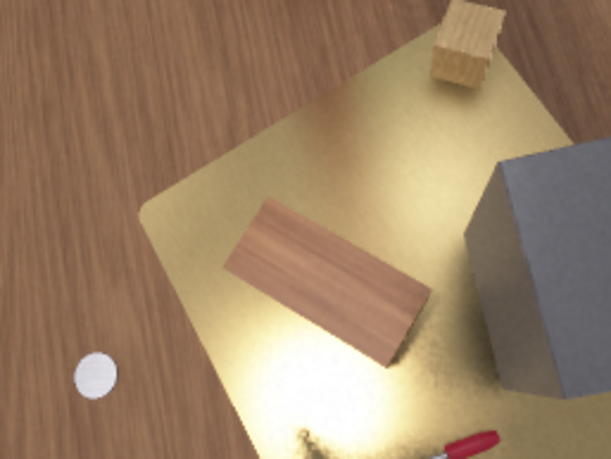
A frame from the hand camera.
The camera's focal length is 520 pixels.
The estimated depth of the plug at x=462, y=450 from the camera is 0.228 m.
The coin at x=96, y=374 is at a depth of 0.277 m.
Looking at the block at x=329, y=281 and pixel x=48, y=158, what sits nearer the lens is the block at x=329, y=281.
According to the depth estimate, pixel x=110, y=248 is 0.297 m from the camera.
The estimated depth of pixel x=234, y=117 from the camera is 0.306 m.
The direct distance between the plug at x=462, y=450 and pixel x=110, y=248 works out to 0.215 m.
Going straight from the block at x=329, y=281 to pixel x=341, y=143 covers 0.094 m.
